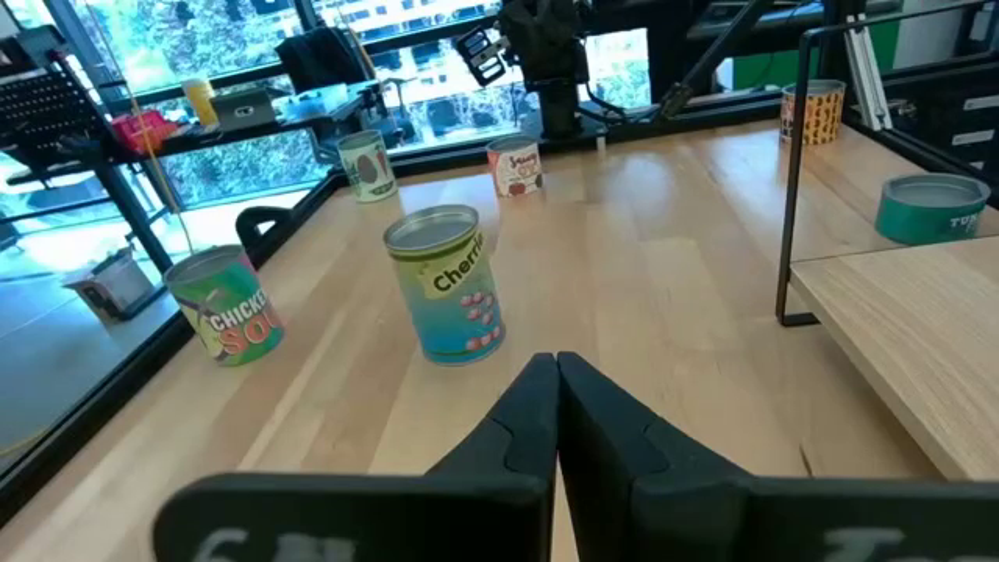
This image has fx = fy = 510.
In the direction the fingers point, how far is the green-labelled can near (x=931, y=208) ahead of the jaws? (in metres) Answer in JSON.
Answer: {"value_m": 0.270}
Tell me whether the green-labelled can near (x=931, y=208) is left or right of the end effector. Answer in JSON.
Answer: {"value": "right"}
